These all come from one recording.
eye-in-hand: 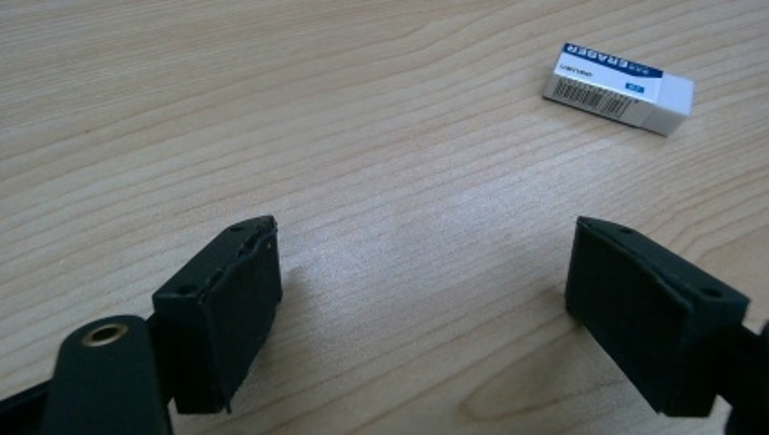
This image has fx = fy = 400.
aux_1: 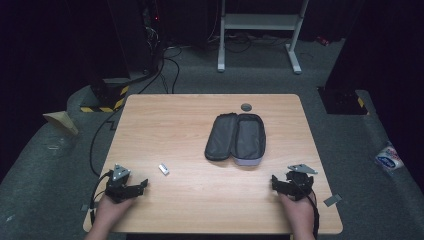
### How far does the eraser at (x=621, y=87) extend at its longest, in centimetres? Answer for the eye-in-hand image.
Around 4.3 centimetres

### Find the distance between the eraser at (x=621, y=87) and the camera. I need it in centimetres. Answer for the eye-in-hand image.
Around 12.5 centimetres

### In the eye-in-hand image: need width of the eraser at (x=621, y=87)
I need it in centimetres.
Around 2.0 centimetres

